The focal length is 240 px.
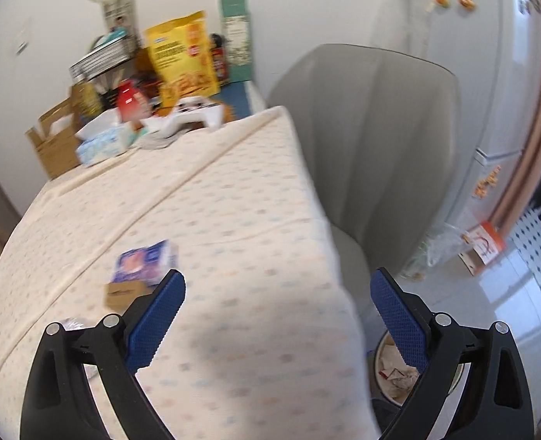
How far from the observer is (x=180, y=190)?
1.103 feet

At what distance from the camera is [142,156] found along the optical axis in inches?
16.76

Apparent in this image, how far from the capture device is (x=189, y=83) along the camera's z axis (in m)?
0.598

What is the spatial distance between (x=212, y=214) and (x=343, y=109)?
1.267ft

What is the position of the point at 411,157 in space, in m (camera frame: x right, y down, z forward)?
(0.258, -0.111, 0.373)

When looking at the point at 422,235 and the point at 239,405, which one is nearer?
the point at 239,405

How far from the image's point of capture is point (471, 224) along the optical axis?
0.863 metres

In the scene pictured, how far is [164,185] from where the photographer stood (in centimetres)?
32.4

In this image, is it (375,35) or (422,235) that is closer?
(422,235)

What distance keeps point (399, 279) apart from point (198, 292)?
96.7cm

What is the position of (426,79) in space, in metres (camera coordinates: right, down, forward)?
(0.287, -0.254, 0.312)

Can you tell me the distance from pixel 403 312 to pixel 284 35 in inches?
37.62

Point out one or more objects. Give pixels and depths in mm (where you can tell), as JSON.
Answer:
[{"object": "crinkled wrapper", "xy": [73, 323]}, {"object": "purple packet", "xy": [147, 261], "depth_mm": 224}, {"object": "tissue pack", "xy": [100, 146], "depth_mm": 417}, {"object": "table", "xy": [238, 209], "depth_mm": 296}, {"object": "yellow bag", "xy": [184, 57], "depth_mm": 540}]

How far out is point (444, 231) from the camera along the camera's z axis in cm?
77.6

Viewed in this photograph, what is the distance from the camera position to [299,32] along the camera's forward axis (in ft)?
2.276

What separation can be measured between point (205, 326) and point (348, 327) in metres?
0.127

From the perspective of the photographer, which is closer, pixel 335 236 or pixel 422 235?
pixel 422 235

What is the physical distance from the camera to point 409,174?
14.95 inches
